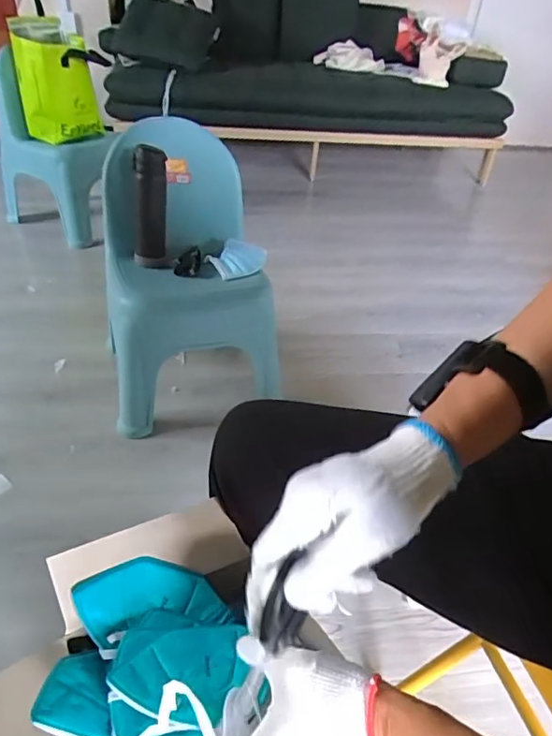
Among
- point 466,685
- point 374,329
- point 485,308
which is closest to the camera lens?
point 466,685

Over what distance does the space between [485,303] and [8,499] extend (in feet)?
5.695

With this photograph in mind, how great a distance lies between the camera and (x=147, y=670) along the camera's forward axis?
395mm

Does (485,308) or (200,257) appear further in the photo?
(485,308)

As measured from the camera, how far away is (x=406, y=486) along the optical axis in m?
0.328

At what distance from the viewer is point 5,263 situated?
1816 millimetres

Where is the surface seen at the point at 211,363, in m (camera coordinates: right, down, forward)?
(-0.173, -0.009, 1.415)

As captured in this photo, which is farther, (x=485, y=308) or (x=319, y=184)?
(x=319, y=184)

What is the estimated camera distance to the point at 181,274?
119.2cm

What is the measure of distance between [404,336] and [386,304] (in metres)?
0.190

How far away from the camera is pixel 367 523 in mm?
318

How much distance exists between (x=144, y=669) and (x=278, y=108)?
8.440 feet

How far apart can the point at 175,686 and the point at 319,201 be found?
2534mm

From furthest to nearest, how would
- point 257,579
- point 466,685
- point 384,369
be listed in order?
point 384,369 > point 466,685 > point 257,579

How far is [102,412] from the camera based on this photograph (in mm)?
1234

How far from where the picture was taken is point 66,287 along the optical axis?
5.685 feet

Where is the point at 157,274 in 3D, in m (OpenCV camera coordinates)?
(-0.267, -0.207, 1.199)

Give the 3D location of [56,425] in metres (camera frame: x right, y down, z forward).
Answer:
(-0.504, 0.134, 1.188)

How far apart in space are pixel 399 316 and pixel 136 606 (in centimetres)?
153.6

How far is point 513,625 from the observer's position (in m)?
0.414

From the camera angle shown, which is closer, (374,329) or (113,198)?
(113,198)

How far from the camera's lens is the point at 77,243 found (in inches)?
80.16

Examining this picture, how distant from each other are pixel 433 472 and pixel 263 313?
84.1cm
